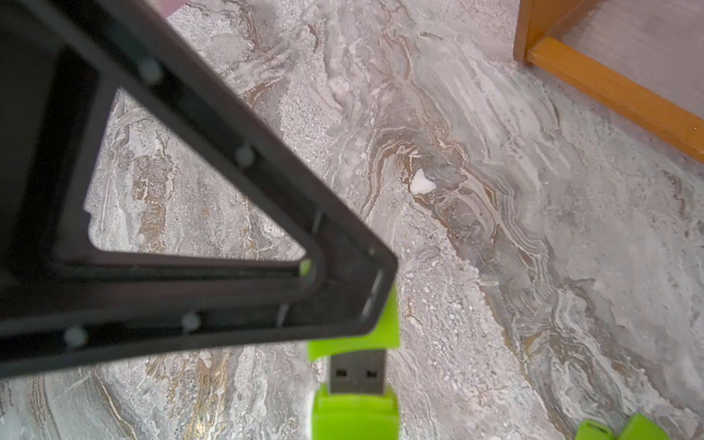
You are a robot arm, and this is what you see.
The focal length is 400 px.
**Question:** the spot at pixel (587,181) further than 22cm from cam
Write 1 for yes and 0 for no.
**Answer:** 1

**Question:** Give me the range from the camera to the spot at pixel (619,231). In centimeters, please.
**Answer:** roughly 26.5cm

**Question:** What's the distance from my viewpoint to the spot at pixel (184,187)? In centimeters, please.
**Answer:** roughly 37.2cm

